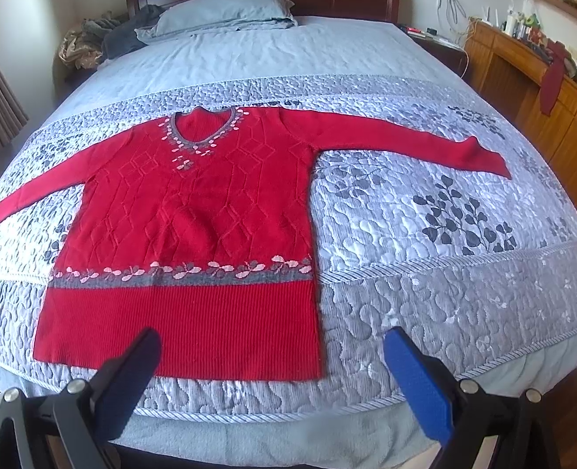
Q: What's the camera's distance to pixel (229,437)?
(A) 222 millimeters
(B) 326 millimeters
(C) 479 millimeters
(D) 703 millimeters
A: A
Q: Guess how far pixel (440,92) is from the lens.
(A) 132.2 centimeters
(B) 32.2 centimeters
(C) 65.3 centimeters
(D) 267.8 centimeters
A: C
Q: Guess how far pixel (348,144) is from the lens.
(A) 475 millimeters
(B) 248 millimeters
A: A
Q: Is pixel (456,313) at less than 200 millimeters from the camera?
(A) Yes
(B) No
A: B
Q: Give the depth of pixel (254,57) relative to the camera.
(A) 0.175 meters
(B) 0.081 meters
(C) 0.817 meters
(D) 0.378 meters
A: C
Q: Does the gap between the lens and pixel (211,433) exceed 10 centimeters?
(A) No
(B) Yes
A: B
